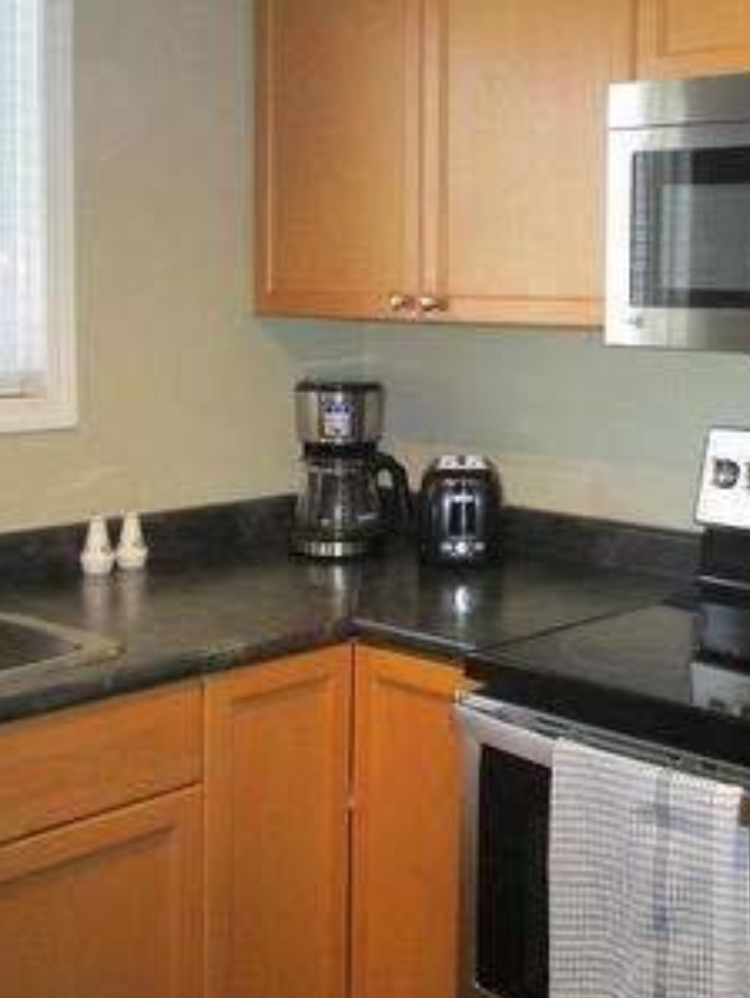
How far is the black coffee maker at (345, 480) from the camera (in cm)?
266.0
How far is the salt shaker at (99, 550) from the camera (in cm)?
246.9
